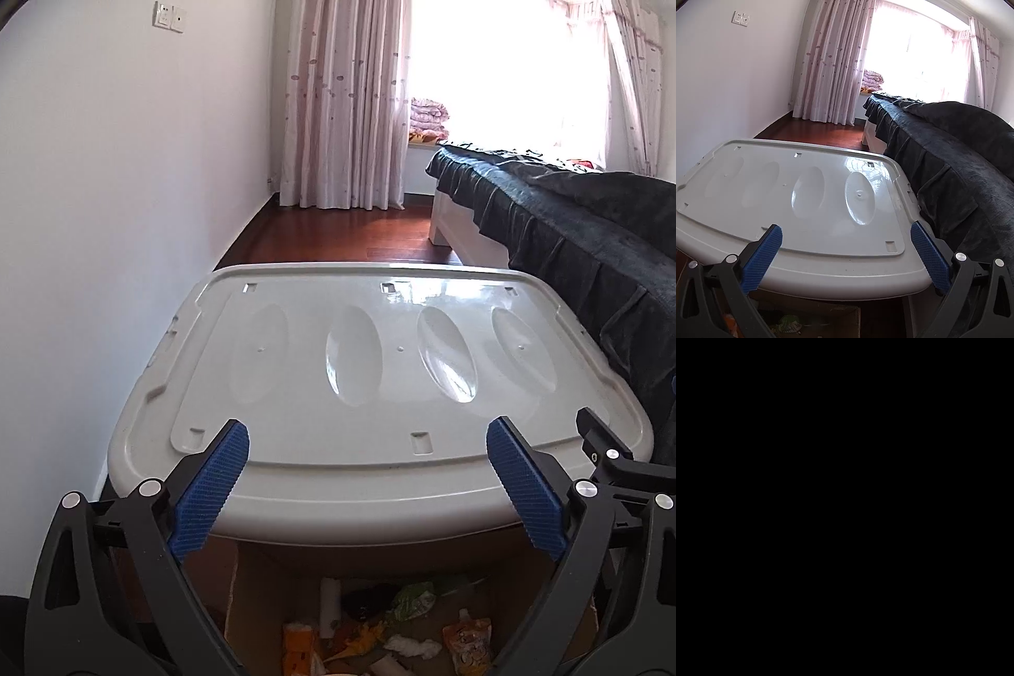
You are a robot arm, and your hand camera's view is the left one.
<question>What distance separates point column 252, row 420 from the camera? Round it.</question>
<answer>12 inches</answer>
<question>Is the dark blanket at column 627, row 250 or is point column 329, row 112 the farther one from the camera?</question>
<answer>Point column 329, row 112</answer>
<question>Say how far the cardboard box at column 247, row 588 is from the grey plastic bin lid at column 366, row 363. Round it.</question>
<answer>11 inches</answer>
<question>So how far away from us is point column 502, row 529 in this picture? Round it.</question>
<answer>10 inches</answer>
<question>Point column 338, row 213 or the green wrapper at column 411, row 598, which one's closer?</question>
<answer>The green wrapper at column 411, row 598</answer>
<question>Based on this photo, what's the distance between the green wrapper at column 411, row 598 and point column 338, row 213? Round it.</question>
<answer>77 inches</answer>
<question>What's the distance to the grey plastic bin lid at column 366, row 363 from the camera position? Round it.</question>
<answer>15 inches</answer>
